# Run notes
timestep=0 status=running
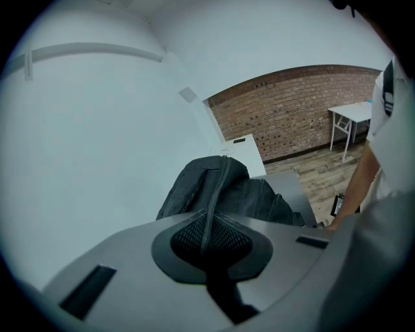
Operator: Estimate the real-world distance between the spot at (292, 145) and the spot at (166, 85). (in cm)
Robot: 204.6 centimeters
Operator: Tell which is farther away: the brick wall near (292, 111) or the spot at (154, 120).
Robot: The brick wall near (292, 111)
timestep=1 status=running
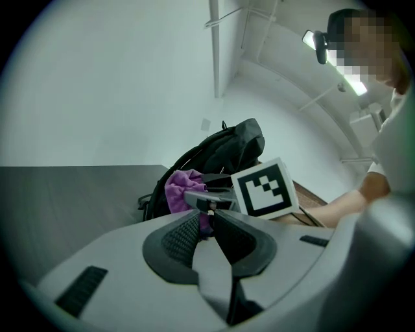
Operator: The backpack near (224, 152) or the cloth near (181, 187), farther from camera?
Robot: The backpack
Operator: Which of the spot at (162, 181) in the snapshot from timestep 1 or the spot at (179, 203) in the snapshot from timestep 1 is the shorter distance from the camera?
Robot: The spot at (179, 203) in the snapshot from timestep 1
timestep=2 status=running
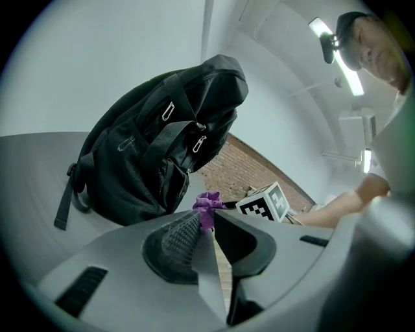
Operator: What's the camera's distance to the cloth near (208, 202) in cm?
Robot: 27.3 centimeters
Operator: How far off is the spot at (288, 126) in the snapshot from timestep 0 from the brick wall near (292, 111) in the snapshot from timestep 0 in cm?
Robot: 24.8 centimeters
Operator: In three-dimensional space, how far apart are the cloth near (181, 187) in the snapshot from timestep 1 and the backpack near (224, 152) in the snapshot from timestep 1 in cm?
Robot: 14.2 centimeters
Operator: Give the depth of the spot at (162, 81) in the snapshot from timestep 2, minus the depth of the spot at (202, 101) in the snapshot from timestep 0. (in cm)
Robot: -102.9 centimeters
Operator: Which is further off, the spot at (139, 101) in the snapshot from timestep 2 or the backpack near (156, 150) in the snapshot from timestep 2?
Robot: The spot at (139, 101) in the snapshot from timestep 2
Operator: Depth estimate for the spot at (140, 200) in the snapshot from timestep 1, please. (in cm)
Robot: 34.1 centimeters
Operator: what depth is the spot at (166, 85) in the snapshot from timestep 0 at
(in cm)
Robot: 81.4 centimeters
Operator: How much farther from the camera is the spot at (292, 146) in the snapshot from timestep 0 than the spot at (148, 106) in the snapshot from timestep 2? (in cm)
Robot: 124.7 centimeters
